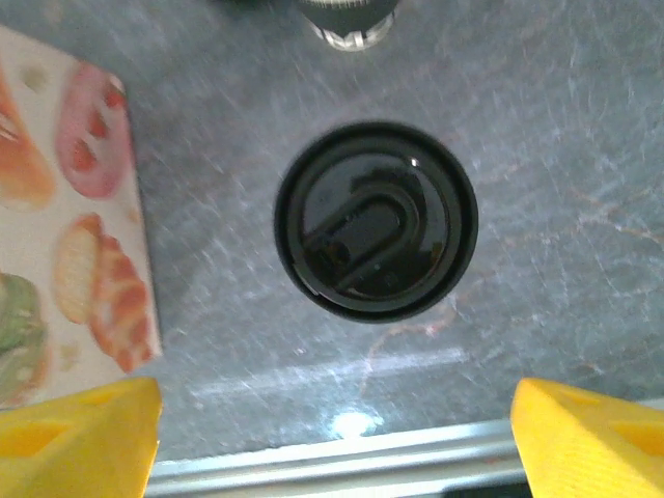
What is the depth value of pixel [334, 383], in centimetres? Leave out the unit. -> 30.4
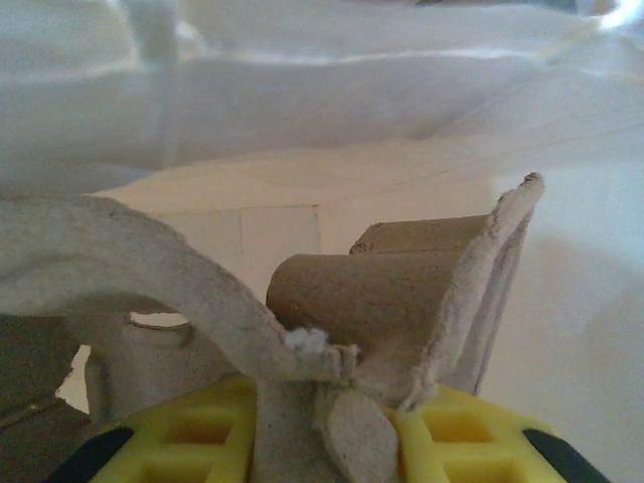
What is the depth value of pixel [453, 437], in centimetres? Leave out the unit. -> 7.1
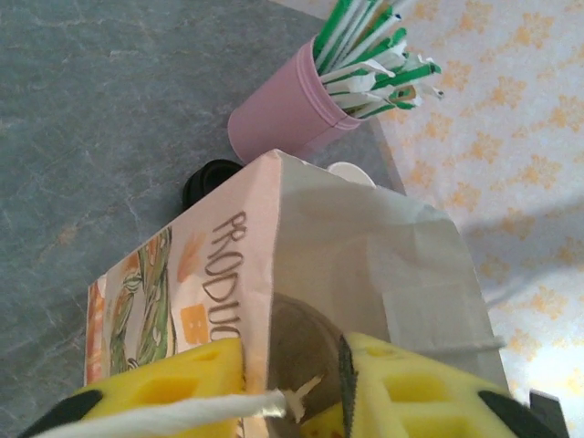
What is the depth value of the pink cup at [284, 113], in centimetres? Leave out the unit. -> 38.9
